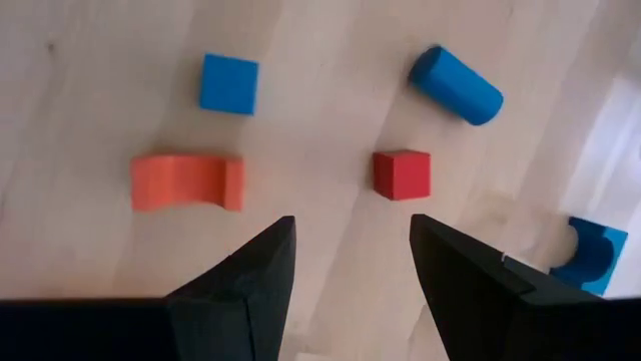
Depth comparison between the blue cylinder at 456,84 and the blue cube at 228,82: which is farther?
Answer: the blue cylinder
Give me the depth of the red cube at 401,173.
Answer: 216 millimetres
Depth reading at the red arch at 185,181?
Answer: 196 millimetres
